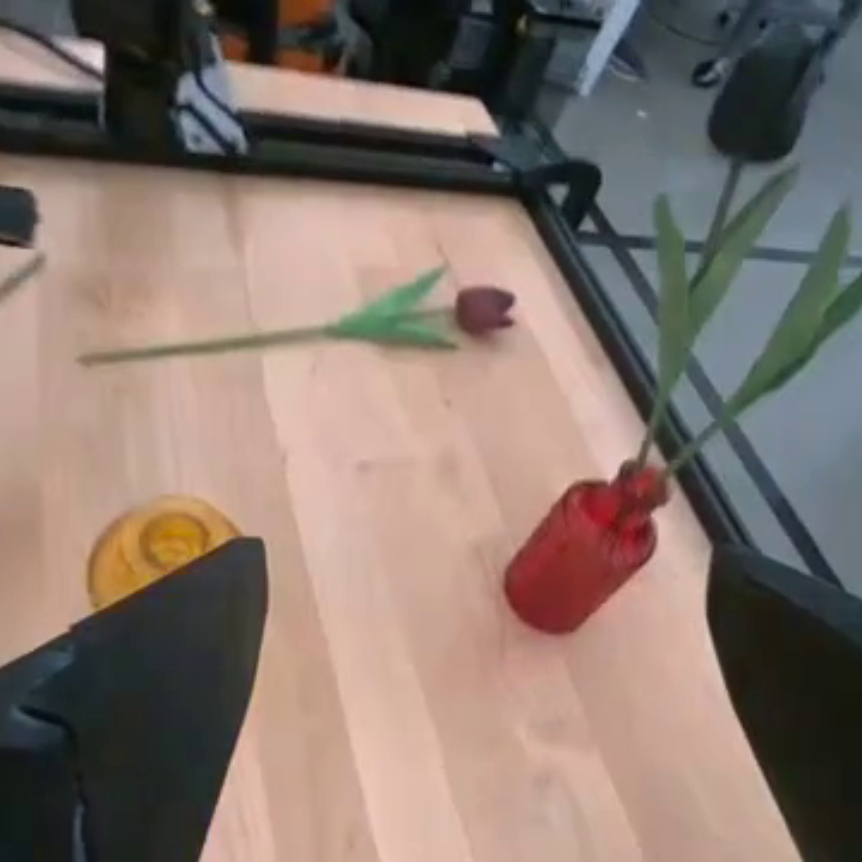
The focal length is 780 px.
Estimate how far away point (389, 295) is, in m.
0.61
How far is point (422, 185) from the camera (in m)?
0.74
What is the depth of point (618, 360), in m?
0.66
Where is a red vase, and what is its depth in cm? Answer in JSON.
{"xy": [590, 547], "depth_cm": 41.7}
